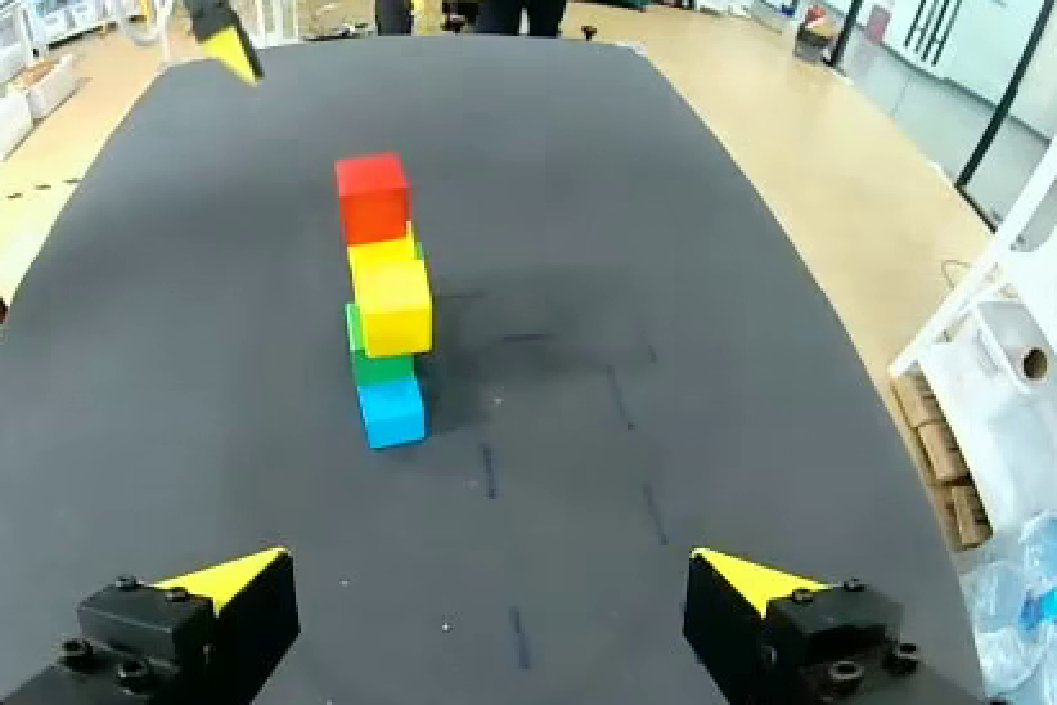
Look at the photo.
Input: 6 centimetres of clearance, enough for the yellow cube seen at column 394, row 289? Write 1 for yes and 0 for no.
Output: 1
